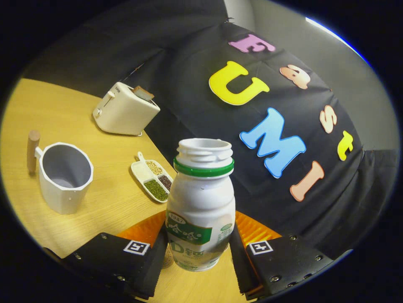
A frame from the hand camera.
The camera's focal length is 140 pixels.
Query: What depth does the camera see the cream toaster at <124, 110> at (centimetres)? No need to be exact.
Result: 35 centimetres.
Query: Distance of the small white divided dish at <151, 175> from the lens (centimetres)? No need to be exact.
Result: About 40 centimetres.
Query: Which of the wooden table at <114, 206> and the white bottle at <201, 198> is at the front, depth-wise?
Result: That would be the white bottle.
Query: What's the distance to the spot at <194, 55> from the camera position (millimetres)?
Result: I'd say 759 millimetres.
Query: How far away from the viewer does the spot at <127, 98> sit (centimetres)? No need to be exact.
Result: It's roughly 33 centimetres from the lens.
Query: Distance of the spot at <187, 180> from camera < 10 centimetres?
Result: Yes
